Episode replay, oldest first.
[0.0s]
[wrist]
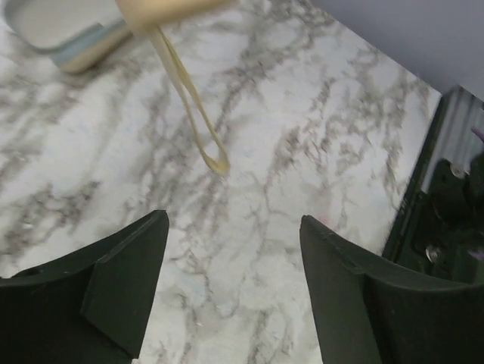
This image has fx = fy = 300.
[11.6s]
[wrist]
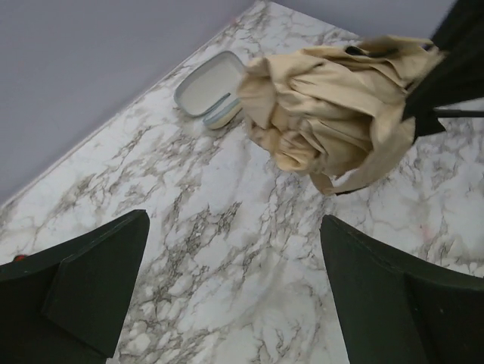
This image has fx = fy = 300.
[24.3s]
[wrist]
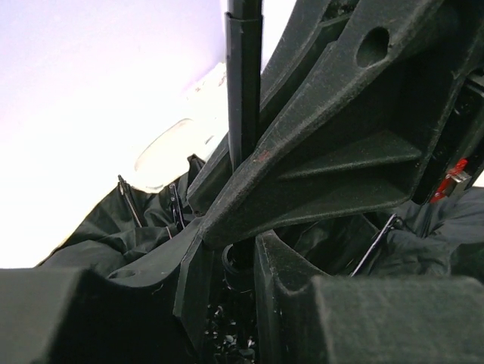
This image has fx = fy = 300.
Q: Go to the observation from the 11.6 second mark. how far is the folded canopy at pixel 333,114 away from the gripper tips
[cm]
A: approx. 10 cm
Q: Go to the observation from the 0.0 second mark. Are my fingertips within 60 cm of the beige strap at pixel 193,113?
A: yes
